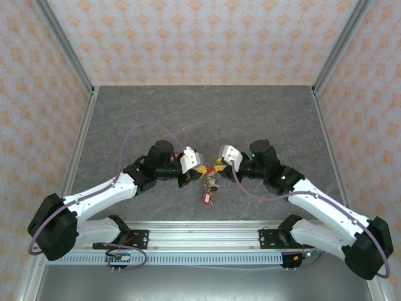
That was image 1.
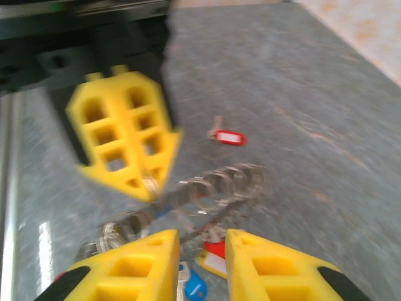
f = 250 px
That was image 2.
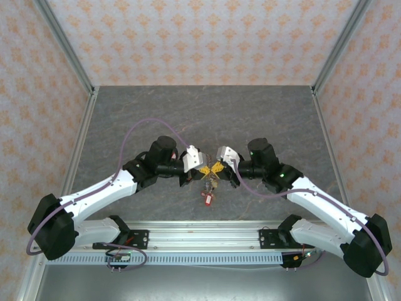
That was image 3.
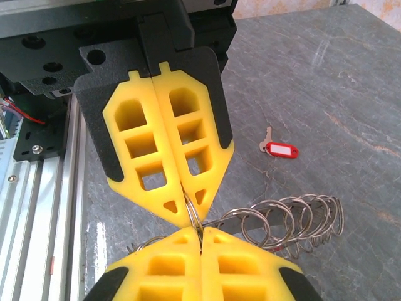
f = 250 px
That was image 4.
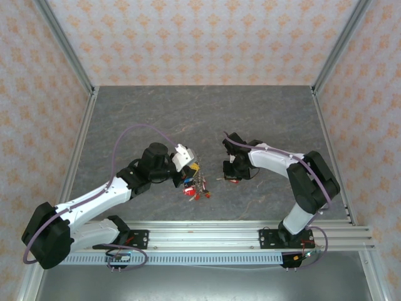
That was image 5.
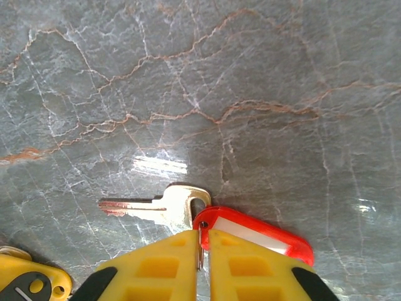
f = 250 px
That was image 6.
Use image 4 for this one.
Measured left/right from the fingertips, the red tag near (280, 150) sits 4.4 inches right.
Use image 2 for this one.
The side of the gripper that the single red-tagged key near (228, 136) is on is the right.
